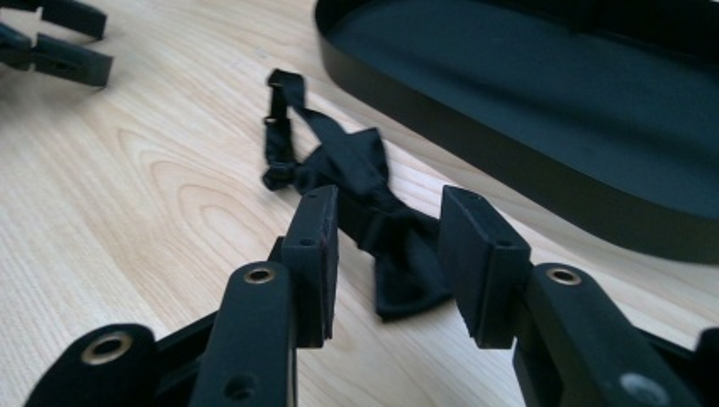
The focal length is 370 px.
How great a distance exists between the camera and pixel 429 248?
14.7 cm

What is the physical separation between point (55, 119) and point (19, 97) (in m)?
0.050

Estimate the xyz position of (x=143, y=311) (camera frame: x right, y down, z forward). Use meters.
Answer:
(-0.091, 0.046, 0.155)

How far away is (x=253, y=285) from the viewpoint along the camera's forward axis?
67 millimetres

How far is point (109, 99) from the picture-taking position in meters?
0.252

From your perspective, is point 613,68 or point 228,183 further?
point 613,68

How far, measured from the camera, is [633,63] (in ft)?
0.719

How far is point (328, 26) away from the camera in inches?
10.50

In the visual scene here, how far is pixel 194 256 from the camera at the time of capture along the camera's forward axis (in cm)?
16.9

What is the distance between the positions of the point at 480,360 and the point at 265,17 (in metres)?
0.295

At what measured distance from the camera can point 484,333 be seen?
8.1 cm

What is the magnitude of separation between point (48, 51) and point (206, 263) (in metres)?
0.183

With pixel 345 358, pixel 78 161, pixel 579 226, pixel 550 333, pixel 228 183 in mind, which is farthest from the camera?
pixel 78 161

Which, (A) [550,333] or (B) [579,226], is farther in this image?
(B) [579,226]

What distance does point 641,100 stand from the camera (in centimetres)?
20.0

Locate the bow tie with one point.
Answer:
[373, 212]

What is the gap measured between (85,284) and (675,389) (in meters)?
0.203

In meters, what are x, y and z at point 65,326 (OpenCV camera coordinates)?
(-0.124, 0.052, 0.154)
